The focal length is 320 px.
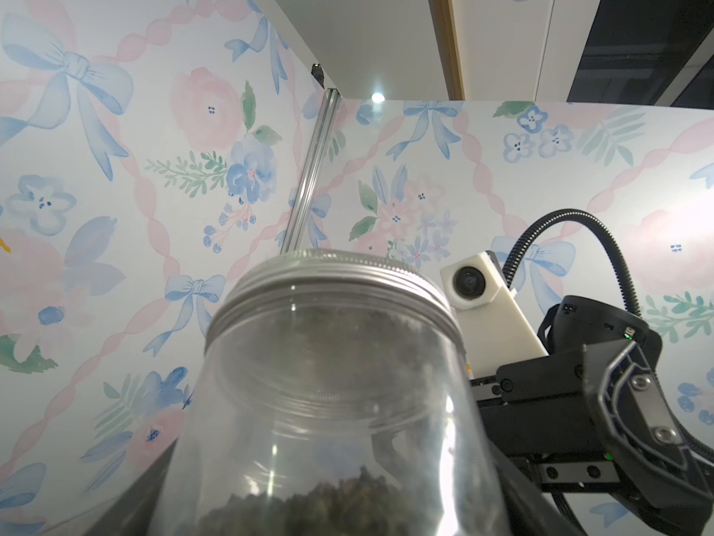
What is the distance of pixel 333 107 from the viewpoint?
2.798 ft

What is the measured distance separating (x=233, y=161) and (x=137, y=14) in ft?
0.839

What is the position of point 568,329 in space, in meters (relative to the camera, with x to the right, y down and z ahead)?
(0.164, 0.045, 0.257)

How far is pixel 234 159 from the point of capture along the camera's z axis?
65.3 centimetres

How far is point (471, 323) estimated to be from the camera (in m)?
0.227

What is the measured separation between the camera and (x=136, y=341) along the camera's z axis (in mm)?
562

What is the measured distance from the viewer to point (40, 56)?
37.1 cm

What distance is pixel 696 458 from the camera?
161 millimetres

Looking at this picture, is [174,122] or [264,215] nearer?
[174,122]

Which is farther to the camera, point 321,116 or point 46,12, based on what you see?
point 321,116

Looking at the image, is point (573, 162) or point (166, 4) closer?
point (166, 4)

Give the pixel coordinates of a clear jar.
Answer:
(335, 395)

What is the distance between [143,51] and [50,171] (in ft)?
0.704

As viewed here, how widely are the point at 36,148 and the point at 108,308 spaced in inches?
9.42

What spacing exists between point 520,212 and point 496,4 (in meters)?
1.694

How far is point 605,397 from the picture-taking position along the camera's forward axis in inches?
5.02

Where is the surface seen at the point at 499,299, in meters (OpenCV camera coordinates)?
(0.096, 0.020, 0.220)

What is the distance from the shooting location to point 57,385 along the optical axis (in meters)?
0.467
